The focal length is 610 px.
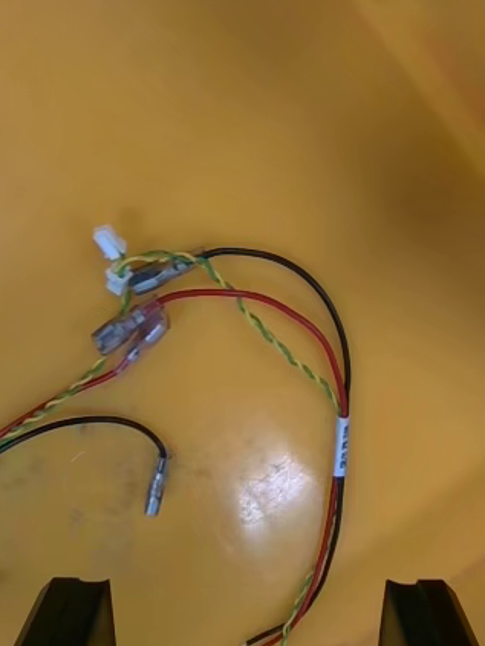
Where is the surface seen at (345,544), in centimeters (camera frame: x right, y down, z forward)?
(3.8, 8.2, 22.5)

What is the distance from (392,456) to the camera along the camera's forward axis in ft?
0.68

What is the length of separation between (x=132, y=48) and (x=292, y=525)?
164mm

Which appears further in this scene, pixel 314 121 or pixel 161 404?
pixel 161 404

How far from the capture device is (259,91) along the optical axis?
0.15 meters

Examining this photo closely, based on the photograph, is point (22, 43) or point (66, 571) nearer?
point (22, 43)

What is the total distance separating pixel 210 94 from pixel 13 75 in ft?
0.16

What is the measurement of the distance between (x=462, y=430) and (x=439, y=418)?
0.01 m

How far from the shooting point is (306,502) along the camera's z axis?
213mm

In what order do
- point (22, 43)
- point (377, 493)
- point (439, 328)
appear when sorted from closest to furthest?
point (22, 43) < point (439, 328) < point (377, 493)

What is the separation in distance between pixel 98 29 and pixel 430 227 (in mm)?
102

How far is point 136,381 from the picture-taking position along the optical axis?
0.604 feet

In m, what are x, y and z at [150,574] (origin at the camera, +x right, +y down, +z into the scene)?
(-0.033, 0.092, 0.222)

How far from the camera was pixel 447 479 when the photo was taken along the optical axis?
0.21 meters

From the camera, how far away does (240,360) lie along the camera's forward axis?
0.18 m

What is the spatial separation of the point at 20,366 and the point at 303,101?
0.11 meters

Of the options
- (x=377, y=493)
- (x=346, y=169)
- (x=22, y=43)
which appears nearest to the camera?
(x=22, y=43)

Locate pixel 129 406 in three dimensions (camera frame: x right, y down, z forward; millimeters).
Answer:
(-35, 26, 188)

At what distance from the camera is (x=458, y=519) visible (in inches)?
8.85

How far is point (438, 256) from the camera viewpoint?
17.5cm

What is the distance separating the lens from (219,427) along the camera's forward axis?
0.639 feet

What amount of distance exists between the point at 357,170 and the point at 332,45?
3.3cm

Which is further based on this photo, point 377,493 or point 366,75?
point 377,493
